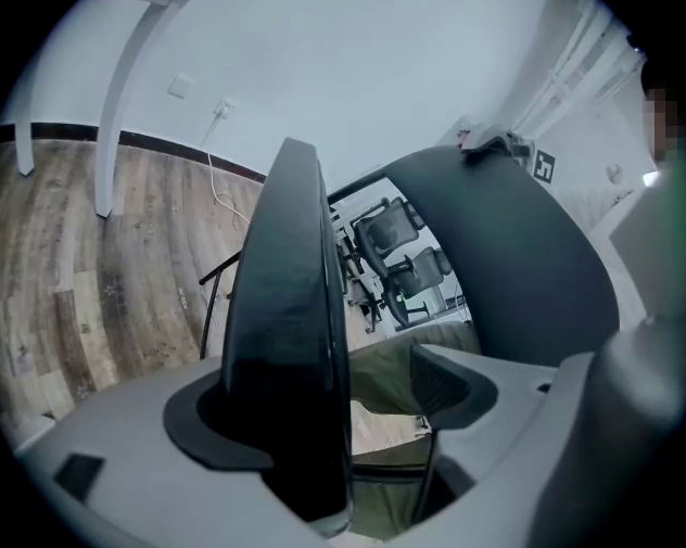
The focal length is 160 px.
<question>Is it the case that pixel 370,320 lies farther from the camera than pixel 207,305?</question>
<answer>yes</answer>
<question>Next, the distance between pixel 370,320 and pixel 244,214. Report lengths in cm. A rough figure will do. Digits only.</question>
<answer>177</answer>
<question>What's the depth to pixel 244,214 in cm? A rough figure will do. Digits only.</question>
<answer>92</answer>
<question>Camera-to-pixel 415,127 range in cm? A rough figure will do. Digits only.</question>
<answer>119</answer>
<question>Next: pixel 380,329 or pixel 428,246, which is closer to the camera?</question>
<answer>pixel 428,246</answer>
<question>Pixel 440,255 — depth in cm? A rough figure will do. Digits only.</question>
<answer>180</answer>
